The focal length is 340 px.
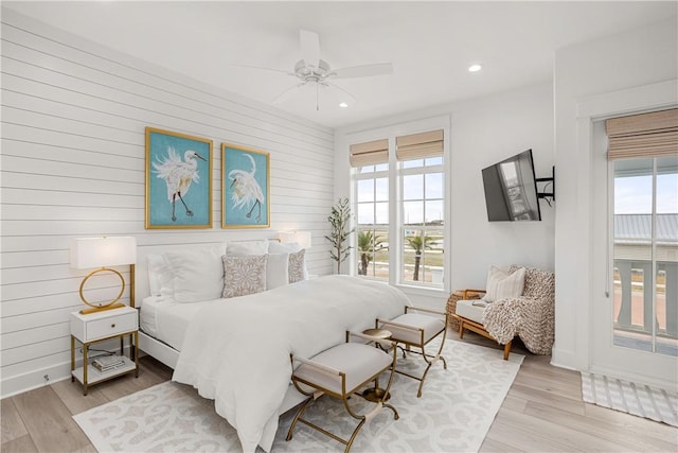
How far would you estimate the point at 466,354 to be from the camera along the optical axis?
3367 mm

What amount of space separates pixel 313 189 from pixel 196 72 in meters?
2.35

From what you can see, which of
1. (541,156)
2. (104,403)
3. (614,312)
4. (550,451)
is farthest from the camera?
(541,156)

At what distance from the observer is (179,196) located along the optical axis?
362 centimetres

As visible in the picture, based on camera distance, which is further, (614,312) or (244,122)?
(244,122)

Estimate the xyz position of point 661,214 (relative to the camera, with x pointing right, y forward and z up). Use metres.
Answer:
(2.65, 2.76, 0.10)

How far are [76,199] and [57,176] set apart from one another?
0.74 feet

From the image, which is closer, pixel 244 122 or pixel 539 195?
pixel 539 195

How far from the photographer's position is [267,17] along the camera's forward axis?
8.60 ft

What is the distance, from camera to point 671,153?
8.78ft

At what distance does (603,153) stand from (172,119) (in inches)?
166

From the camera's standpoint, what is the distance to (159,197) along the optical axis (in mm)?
3457

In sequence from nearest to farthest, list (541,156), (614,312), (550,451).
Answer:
(550,451), (614,312), (541,156)

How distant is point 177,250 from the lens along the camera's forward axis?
131 inches

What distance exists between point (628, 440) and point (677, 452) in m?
0.22

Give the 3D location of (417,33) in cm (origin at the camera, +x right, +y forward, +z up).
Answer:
(67, 285, 164)

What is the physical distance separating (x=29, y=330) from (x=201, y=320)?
4.92 feet

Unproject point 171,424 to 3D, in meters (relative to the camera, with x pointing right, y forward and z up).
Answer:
(-1.11, 2.21, -1.31)

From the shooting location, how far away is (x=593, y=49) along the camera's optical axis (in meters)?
2.94

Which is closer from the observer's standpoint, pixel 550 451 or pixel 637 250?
pixel 550 451

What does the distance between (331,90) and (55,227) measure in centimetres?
304

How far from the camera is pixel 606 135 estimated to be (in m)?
2.96

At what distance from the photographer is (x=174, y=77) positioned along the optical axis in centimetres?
358
